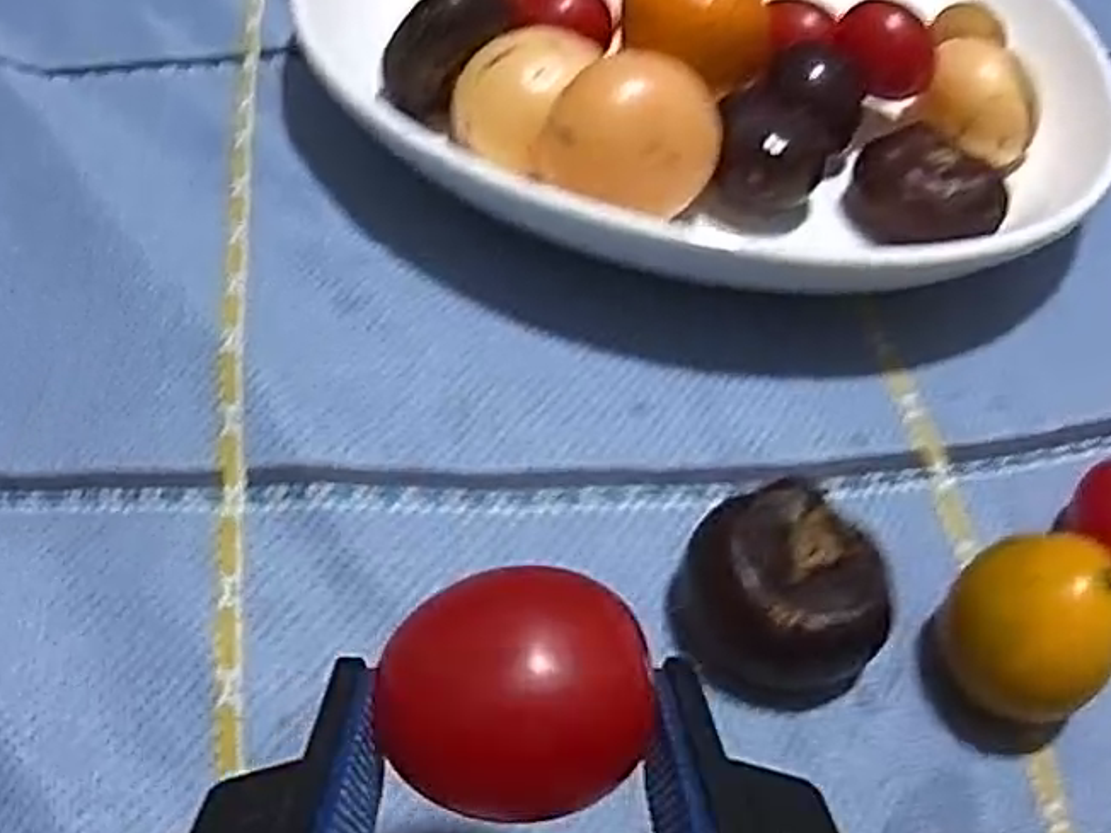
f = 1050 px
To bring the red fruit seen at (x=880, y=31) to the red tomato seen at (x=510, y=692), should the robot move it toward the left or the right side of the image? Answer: left
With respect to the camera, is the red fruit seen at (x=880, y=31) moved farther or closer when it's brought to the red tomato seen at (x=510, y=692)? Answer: closer
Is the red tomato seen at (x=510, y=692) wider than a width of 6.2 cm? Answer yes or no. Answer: no
